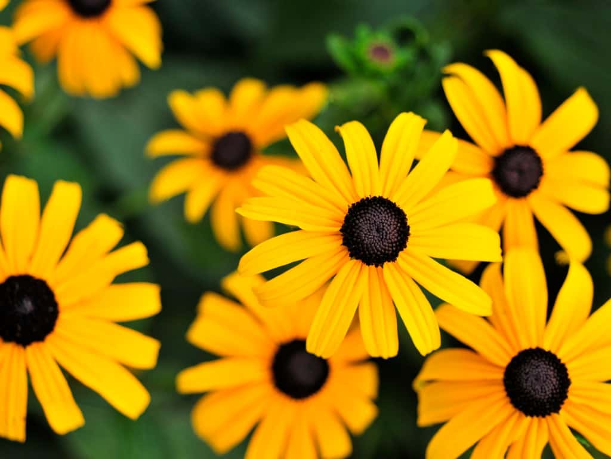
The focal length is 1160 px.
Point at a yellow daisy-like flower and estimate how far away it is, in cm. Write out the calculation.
Position in the image: (372, 234)
Endpoints: (252, 198), (500, 260)
Apparent size = √((500 - 252)² + (260 - 198)²) = 256 px
Actual size ≈ 6.3 cm
Depth = focal length × actual size / apparent size = 1160 × 6.3 / 256 = 28.5 cm
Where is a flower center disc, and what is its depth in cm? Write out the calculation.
Position in the image: (375, 230)
Endpoints: (372, 198), (379, 265)
Apparent size = √((379 - 372)² + (265 - 198)²) = 67 px
Actual size ≈ 1.7 cm
Depth = focal length × actual size / apparent size = 1160 × 1.7 / 67 = 29.4 cm
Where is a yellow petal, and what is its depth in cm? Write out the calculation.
Position in the image: (286, 250)
Endpoints: (238, 265), (340, 235)
Apparent size = √((340 - 238)² + (265 - 235)²) = 106 px
Actual size ≈ 2.6 cm
Depth = focal length × actual size / apparent size = 1160 × 2.6 / 106 = 28.5 cm
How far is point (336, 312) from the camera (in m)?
0.280
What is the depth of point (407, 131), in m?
0.287
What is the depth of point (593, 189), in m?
0.330
